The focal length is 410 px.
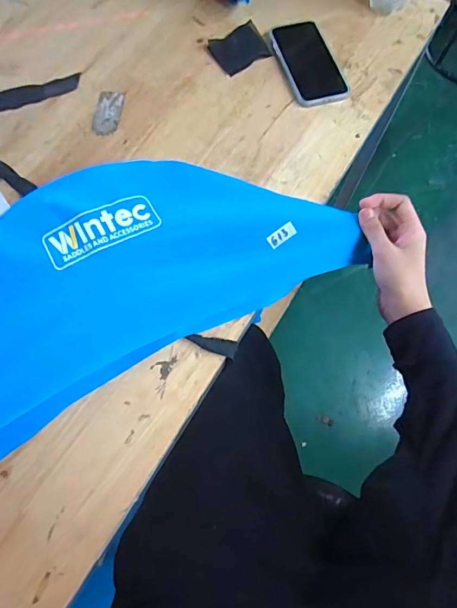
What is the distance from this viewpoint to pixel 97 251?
0.45 metres

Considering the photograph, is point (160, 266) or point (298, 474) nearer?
point (160, 266)

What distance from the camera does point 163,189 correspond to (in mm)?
473

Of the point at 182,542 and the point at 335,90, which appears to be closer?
the point at 182,542

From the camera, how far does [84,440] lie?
0.40 metres

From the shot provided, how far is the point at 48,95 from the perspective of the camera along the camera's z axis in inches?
21.54

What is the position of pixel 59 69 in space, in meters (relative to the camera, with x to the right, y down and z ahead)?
(-0.229, -0.318, 0.558)

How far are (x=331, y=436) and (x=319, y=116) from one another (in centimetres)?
89.4

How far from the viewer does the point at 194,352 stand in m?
0.43

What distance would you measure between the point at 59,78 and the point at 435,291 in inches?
54.10

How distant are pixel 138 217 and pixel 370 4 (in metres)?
0.51

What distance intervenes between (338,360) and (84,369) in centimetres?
94.2

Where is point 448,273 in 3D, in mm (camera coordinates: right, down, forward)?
(771, -107, 1446)

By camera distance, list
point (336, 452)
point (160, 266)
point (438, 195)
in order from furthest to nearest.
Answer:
point (438, 195)
point (336, 452)
point (160, 266)

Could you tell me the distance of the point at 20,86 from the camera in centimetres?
54.5

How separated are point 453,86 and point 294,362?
4.444 ft

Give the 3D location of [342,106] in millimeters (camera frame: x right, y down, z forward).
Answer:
(155, -269, 561)

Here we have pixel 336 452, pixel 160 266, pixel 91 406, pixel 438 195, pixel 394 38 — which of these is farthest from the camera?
pixel 438 195

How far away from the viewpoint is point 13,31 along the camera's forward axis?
584 mm

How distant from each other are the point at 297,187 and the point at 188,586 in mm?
447

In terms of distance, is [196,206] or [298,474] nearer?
[196,206]

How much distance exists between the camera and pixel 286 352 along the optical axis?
123.9 cm

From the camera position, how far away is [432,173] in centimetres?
151.4
